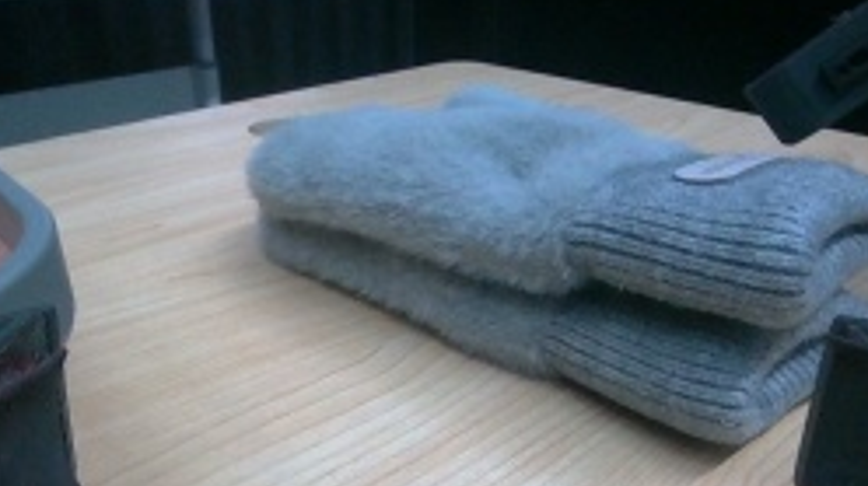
Next: overall length of the grey fluffy mitten at (x=519, y=190). Measure in centimetres. Round it. Format: JSON

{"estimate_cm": 20}

How far are the small pale label at (x=722, y=166) and the grey fluffy mitten at (x=519, y=190) from each other (centimetres)? Round it. Format: JSON

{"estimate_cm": 6}

Identify the one closer to the camera: the small pale label or the grey fluffy mitten at (x=519, y=190). Format: JSON

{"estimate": "small pale label"}

